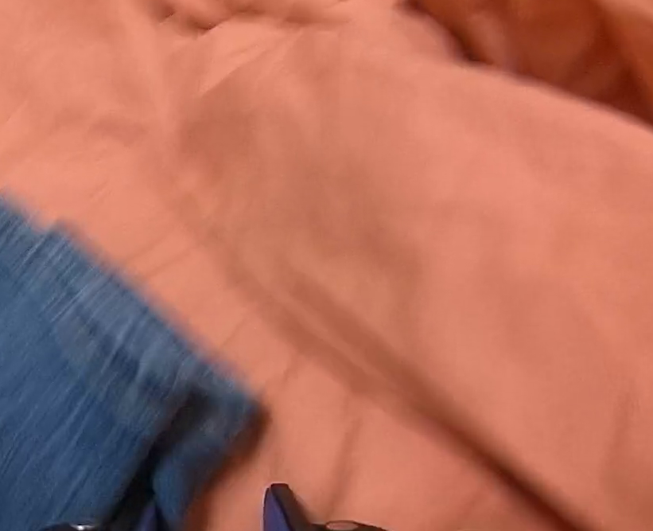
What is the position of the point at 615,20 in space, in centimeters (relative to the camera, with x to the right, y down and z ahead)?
(8.1, -6.9, 14.1)

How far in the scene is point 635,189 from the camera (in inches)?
4.99

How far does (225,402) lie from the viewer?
0.170m

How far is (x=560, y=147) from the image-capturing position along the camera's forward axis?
5.59 inches

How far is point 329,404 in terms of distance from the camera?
0.576 ft

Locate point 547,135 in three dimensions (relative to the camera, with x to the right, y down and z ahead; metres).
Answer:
(0.057, -0.034, 0.144)

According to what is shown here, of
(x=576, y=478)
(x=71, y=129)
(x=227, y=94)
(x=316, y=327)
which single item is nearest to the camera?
(x=576, y=478)

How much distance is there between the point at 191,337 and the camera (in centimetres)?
19.1

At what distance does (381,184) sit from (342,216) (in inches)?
0.66

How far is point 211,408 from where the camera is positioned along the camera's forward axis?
169 mm

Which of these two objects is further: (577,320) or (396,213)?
(396,213)

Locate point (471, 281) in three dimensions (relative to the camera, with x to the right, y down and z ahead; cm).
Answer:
(3.6, 0.3, 14.6)

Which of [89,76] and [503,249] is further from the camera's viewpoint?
[89,76]

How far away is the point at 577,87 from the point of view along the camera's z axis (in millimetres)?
178

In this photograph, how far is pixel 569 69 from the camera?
0.176 metres

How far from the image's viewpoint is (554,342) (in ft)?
0.424

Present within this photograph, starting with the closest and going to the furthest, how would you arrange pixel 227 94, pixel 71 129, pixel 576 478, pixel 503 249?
pixel 576 478 → pixel 503 249 → pixel 227 94 → pixel 71 129

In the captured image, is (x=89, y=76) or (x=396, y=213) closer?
(x=396, y=213)

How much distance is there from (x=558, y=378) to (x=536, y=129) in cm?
6.3

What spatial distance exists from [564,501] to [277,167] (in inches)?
5.54

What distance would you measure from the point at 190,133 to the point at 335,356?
0.413 ft

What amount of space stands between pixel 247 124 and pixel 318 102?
35mm

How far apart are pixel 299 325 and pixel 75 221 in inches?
4.44
